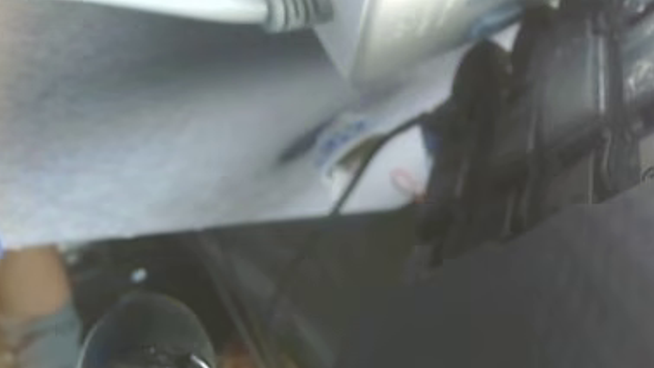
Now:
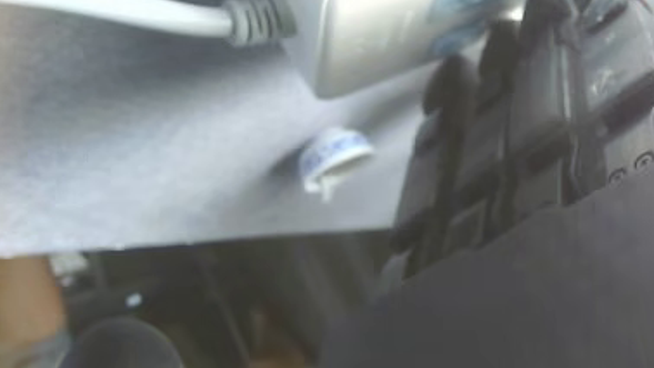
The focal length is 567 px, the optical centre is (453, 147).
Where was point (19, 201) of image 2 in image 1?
[28, 194]
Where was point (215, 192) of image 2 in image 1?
[225, 180]
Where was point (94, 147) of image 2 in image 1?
[103, 140]
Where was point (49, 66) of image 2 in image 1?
[56, 61]
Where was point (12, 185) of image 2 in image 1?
[20, 180]
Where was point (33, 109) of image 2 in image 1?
[41, 105]
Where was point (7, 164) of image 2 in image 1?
[15, 160]
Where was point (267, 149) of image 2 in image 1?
[277, 137]
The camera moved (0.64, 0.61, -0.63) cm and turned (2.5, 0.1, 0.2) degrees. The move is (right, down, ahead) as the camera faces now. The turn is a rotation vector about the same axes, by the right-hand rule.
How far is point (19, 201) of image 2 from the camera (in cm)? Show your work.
In image 1: (28, 194)
Lens distortion: small
Without the rotation = (28, 194) rotated by (-2.5, -0.1, -0.2) degrees = (25, 221)
Disparity in y = 221 - 201 = 20 px
Pixels from centre = 221 - 147 = 74 px
Depth = (focal length × move down - pixels from centre × move ahead) / disparity = (567 × 0.61 - 74 × (-0.63)) / 20 = (345.87 - (-46.62)) / 20 = 392.49 / 20 = 19.6 cm
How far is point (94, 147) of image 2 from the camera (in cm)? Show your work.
In image 1: (103, 140)
Lens distortion: small
Without the rotation = (103, 140) rotated by (-2.5, -0.1, -0.2) degrees = (101, 166)
Disparity in y = 166 - 147 = 19 px
Pixels from centre = 166 - 147 = 19 px
Depth = (focal length × move down - pixels from centre × move ahead) / disparity = (567 × 0.61 - 19 × (-0.63)) / 19 = (345.87 - (-11.97)) / 19 = 357.84 / 19 = 18.8 cm
